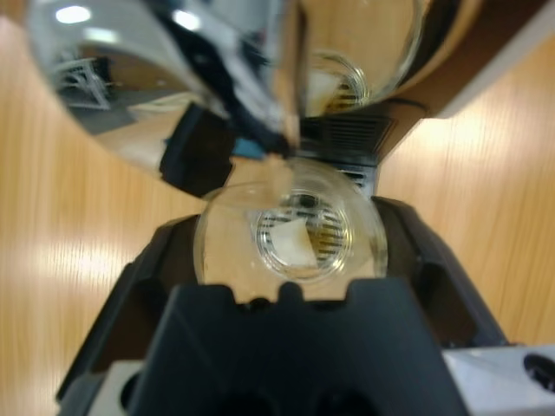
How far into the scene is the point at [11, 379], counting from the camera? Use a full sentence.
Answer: The range from the camera to the point at [11, 379] is 11.2 inches.
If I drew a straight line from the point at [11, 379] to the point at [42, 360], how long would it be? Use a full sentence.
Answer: The estimated distance from the point at [42, 360] to the point at [11, 379] is 2.7 inches.
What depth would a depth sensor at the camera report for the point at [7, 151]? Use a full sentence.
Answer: The point at [7, 151] lies at roughly 10.3 inches from the camera.
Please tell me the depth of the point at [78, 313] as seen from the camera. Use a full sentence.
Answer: Looking through the camera, the point at [78, 313] is about 10.1 inches away.
